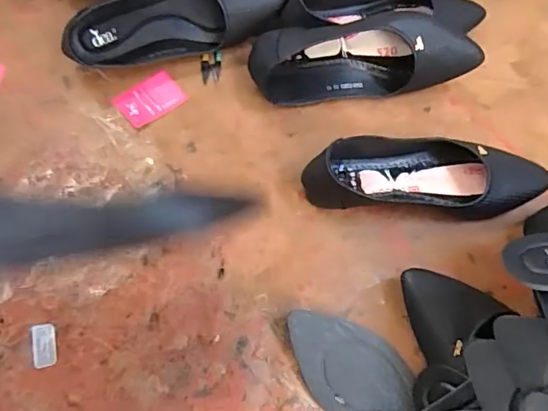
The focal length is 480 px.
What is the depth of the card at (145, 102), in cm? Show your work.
Edges: (122, 115), (178, 84)
Actual size parallel to the image plane ≈ 7.7 cm
Size in the image = √((178 - 122)² + (115 - 84)²) = 64 px
Distance = focal length × actual size / size in the image = 480 × 7.7 / 64 = 57.8 cm
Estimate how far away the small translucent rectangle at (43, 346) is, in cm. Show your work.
Edges: (42, 324), (46, 367)
Actual size parallel to the image plane ≈ 4.2 cm
Size in the image = √((46 - 42)² + (367 - 324)²) = 43 px
Distance = focal length × actual size / size in the image = 480 × 4.2 / 43 = 46.9 cm
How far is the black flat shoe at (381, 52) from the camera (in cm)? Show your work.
Edges: (248, 67), (485, 16)
Actual size parallel to the image plane ≈ 28.5 cm
Size in the image = √((485 - 248)² + (67 - 16)²) = 242 px
Distance = focal length × actual size / size in the image = 480 × 28.5 / 242 = 56.5 cm
